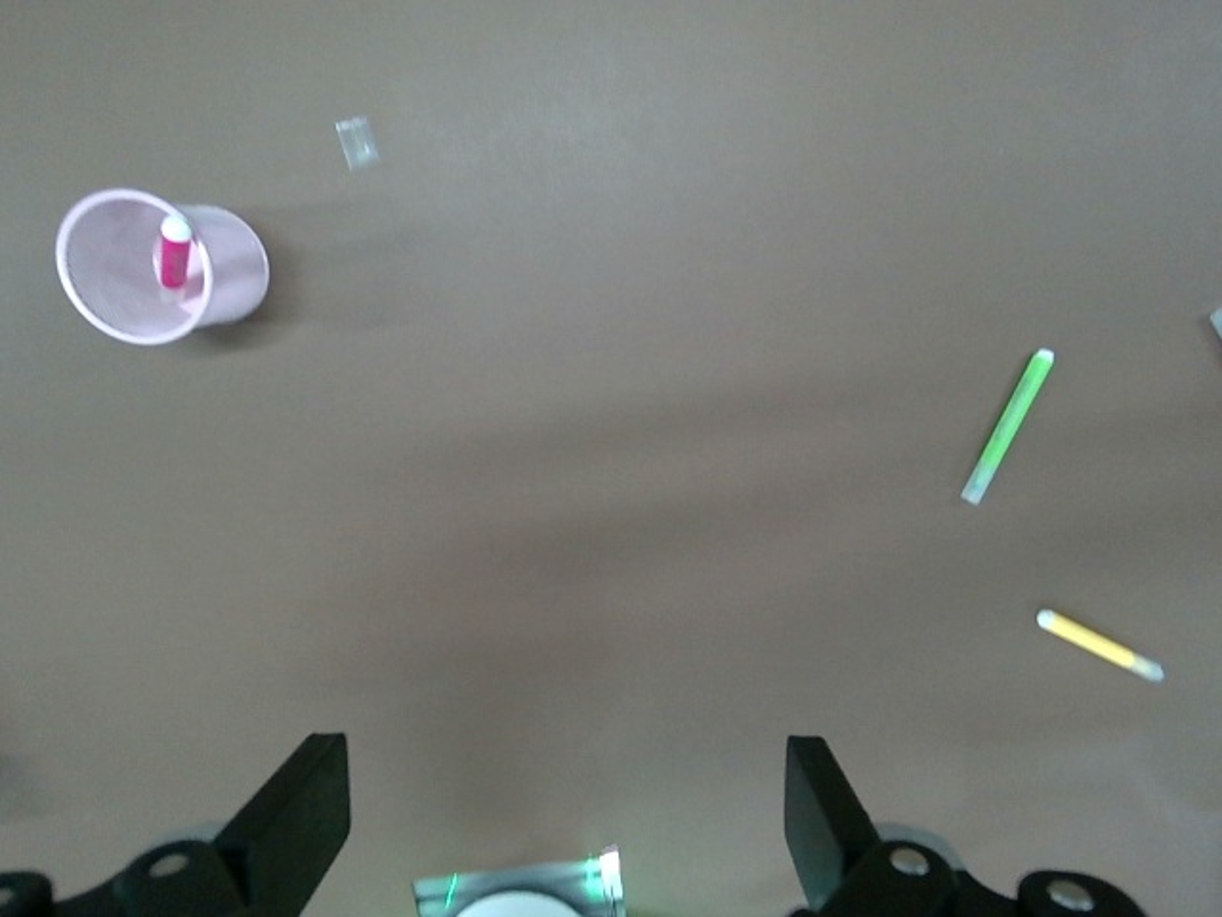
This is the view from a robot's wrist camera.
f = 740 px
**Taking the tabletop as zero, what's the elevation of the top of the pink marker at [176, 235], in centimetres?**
Its top is 10.6cm up.

